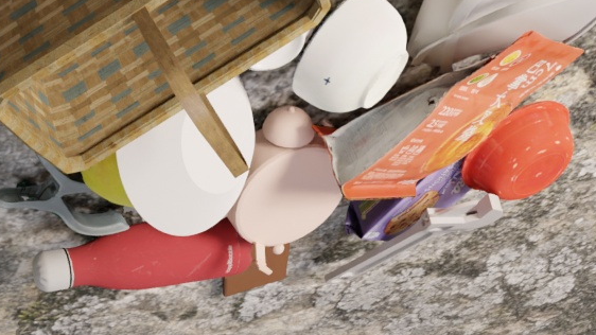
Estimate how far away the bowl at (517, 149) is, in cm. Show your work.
Opposite edges: (473, 189), (560, 103)
True size across the line of sight ≈ 12.9 cm
Size in the image = √((560 - 473)² + (189 - 103)²) = 122 px
Focal length ≈ 970 px
Depth = focal length × true size / size in the image = 970 × 12.9 / 122 = 102.6 cm
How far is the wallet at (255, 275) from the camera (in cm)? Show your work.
Opposite edges: (222, 281), (288, 259)
True size across the line of sight ≈ 8.5 cm
Size in the image = √((288 - 222)² + (281 - 259)²) = 70 px
Depth = focal length × true size / size in the image = 970 × 8.5 / 70 = 117.8 cm
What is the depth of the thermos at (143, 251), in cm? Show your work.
Opposite edges: (34, 266), (253, 248)
True size across the line of sight ≈ 23.7 cm
Size in the image = √((253 - 34)² + (266 - 248)²) = 220 px
Depth = focal length × true size / size in the image = 970 × 23.7 / 220 = 104.5 cm
